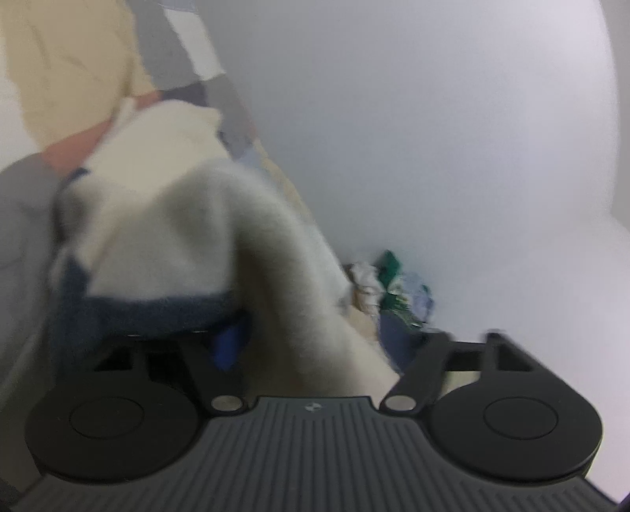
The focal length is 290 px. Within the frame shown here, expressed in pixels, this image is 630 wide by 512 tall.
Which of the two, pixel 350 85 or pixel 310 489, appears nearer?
pixel 310 489

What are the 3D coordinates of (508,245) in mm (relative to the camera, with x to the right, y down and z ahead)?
(1121, -59, 1483)

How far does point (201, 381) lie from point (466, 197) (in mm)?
1532

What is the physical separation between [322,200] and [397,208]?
376 millimetres

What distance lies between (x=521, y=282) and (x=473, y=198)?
620mm

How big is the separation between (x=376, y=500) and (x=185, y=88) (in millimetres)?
525

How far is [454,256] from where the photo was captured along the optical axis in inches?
61.36

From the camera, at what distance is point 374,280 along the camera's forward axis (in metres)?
1.441

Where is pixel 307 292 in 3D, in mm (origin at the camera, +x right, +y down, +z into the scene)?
(-5, 14, 111)

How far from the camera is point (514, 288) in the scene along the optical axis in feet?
4.722

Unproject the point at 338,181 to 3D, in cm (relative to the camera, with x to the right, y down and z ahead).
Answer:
(8.6, -35.0, 135.2)

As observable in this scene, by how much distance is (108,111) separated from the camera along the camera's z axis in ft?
0.714

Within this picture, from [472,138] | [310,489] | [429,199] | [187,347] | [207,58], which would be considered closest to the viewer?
[310,489]

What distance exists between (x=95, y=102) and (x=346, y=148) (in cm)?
115.6

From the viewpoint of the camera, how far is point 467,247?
59.64 inches

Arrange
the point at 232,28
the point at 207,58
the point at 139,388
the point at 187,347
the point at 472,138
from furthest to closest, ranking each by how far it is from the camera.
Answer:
the point at 472,138 → the point at 232,28 → the point at 207,58 → the point at 187,347 → the point at 139,388

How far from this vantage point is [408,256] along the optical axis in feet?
5.192

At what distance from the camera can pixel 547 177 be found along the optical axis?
47.08 inches

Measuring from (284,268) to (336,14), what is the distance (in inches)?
49.83

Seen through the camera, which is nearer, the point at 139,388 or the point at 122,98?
the point at 139,388

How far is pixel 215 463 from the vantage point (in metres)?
0.042

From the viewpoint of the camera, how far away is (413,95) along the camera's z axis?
1081mm
